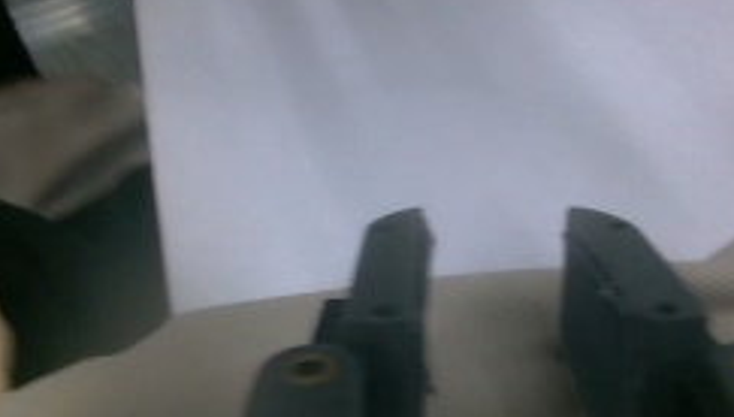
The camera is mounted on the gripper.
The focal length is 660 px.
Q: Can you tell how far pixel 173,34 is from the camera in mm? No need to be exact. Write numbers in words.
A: One hundred ninety-seven millimetres.
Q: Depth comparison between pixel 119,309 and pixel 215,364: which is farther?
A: Pixel 119,309.
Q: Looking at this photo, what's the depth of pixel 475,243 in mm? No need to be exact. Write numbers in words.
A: One hundred forty-six millimetres.
